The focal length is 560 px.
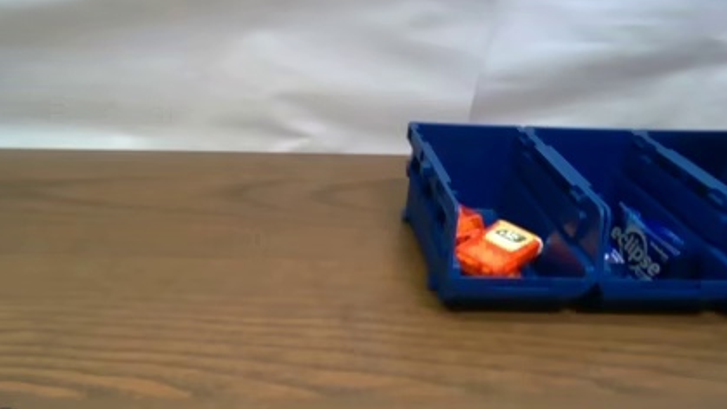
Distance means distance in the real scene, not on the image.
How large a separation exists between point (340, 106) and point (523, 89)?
7.54 inches

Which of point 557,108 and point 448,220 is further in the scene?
point 557,108

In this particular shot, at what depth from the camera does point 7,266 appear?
1.289ft

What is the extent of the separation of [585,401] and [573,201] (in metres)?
0.136

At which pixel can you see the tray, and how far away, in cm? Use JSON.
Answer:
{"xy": [505, 290], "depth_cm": 39.0}

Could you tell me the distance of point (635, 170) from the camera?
1.666 ft

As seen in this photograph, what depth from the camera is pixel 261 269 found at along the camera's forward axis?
42.4 centimetres

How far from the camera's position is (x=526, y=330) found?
15.51 inches

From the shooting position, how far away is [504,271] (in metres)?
0.411

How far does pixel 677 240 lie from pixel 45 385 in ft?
1.456

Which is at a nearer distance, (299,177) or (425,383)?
(425,383)

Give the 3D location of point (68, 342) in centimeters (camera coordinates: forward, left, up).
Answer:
(33.1, 18.7, -8.7)

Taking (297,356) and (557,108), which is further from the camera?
(557,108)

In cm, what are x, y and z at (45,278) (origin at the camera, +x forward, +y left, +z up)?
(38.5, 23.4, -5.4)

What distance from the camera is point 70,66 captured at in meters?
0.545

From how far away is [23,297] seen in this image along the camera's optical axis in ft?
1.196

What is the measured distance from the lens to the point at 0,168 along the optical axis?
53.1 cm

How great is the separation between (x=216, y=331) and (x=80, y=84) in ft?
1.138
